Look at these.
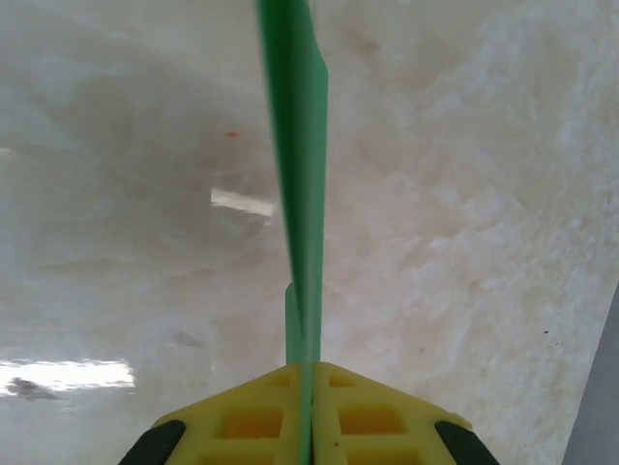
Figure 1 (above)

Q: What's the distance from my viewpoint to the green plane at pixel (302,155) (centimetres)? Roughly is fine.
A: 18 centimetres.
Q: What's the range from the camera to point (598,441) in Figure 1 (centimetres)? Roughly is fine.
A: 43 centimetres.
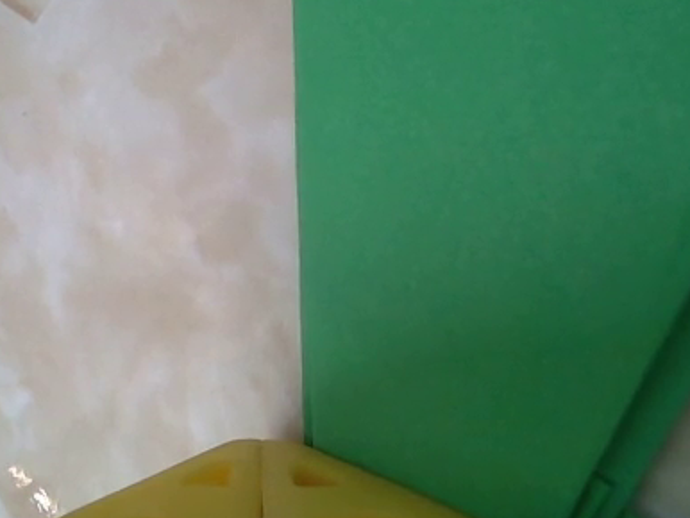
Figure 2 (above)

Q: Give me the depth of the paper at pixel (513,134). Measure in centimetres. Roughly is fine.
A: 7 centimetres.
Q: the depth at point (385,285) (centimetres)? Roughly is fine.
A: 8 centimetres.
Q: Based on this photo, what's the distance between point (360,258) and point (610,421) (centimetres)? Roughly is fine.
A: 3 centimetres.
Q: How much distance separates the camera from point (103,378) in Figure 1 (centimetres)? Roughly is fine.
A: 14 centimetres.
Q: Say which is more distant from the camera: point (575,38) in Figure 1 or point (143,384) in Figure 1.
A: Point (575,38) in Figure 1.
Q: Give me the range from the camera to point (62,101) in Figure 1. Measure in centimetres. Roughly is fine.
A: 12 centimetres.
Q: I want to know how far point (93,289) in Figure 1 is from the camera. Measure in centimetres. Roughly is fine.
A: 14 centimetres.
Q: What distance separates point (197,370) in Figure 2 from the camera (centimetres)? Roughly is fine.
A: 10 centimetres.
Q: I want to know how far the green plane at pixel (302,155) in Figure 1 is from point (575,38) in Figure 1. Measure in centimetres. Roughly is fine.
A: 24 centimetres.
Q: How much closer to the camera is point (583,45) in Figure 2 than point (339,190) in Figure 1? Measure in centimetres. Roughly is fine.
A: 13 centimetres.
